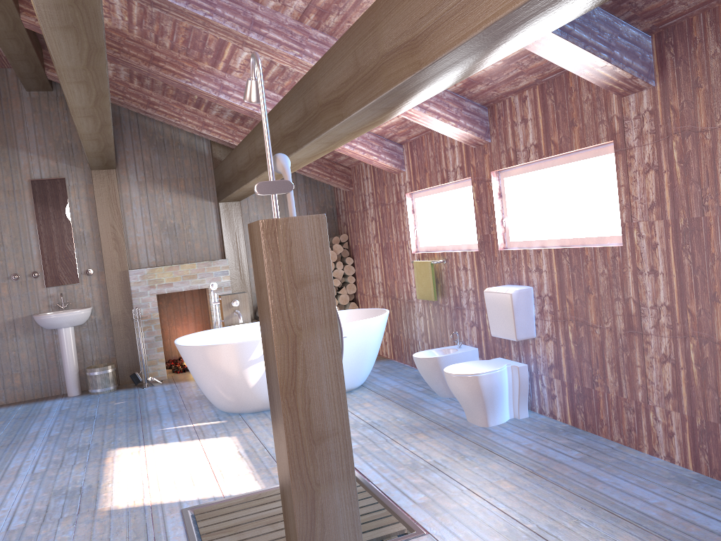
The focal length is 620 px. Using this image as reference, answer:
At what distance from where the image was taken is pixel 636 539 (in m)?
2.59

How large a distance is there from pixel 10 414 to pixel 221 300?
8.01ft

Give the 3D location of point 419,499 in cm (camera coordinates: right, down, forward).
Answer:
(30, 118, 321)

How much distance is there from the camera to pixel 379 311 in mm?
6140

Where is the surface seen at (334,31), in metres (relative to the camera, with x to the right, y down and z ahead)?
(-0.17, -1.55, 4.05)

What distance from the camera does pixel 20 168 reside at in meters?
6.85

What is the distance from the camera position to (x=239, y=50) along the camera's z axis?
15.9ft

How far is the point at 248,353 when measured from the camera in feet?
16.5

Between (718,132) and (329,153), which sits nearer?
(718,132)

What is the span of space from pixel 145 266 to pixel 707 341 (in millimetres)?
6025

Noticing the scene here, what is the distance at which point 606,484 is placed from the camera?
314 centimetres

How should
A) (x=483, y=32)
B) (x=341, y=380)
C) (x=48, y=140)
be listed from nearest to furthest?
(x=483, y=32) < (x=341, y=380) < (x=48, y=140)

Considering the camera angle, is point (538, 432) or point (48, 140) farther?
point (48, 140)

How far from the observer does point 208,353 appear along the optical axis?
502 cm

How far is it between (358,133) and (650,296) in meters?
1.84

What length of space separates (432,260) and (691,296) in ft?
8.70

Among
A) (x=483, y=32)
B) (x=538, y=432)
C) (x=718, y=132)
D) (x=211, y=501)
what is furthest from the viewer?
(x=538, y=432)

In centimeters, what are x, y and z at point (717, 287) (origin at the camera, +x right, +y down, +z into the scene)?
(167, 8, 292)

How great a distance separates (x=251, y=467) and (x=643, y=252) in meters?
2.66

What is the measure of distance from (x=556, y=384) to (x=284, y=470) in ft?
7.76

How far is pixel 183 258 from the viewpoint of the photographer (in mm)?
7474

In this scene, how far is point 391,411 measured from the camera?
486 centimetres

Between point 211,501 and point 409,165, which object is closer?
point 211,501
